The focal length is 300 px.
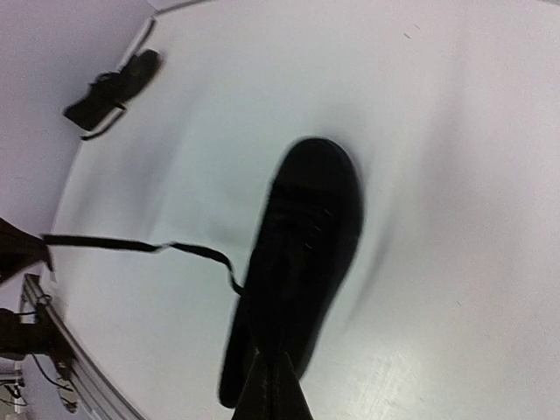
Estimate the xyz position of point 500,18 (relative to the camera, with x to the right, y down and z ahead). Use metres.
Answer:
(0.270, -0.229, 0.237)

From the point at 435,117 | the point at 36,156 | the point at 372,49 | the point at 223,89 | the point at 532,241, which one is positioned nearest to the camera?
the point at 532,241

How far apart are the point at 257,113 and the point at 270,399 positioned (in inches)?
13.25

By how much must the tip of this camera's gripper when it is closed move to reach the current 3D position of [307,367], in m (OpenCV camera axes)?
(0.030, 0.098, 0.164)

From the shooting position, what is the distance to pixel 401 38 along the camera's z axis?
0.29 metres

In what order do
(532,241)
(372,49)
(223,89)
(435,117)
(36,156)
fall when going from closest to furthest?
(532,241), (435,117), (372,49), (223,89), (36,156)

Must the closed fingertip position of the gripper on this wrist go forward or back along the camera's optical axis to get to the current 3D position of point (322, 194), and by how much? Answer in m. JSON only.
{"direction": "forward", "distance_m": 0.155}

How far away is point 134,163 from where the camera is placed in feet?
1.49

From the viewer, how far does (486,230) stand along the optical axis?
8.50 inches

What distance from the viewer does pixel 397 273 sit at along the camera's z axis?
9.64 inches

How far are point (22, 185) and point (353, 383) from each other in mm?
707

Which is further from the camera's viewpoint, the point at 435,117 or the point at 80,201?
the point at 80,201

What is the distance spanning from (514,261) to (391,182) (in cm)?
13.6

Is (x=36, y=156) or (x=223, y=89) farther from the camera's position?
(x=36, y=156)

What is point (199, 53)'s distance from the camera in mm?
452

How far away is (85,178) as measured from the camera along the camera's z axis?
532 millimetres

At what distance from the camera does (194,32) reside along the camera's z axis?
0.48m

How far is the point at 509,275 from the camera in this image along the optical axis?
0.20 m

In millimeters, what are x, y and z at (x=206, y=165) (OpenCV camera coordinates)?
(-86, -57, 375)

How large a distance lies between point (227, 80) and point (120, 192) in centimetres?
24.8

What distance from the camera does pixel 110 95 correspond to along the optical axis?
0.49 metres

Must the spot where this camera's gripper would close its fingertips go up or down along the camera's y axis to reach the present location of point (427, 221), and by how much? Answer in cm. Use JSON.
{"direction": "up", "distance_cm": 4.1}

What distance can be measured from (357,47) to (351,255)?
0.24 metres

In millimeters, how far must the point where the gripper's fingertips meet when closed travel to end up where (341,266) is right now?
162

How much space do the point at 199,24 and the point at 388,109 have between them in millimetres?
408

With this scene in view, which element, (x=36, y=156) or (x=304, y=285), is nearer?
(x=304, y=285)

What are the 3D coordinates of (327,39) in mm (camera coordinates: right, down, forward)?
(69, -218, 339)
